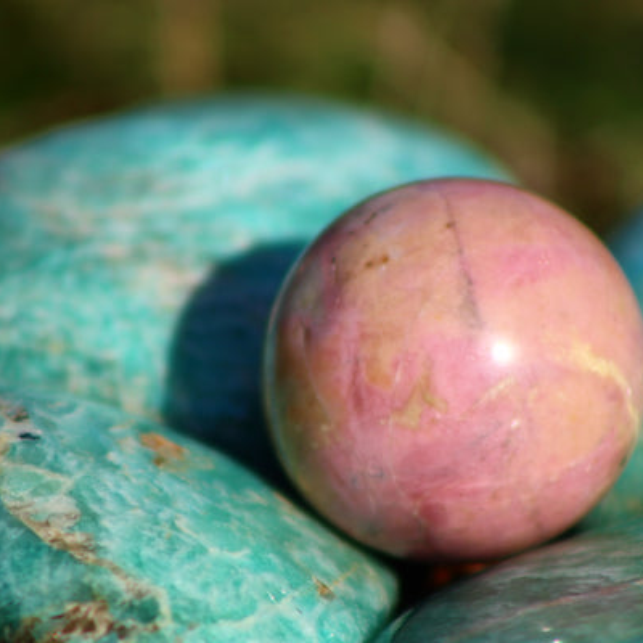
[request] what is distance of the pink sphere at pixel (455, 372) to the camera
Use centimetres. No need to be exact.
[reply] 15cm
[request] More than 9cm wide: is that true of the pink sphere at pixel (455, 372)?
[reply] no
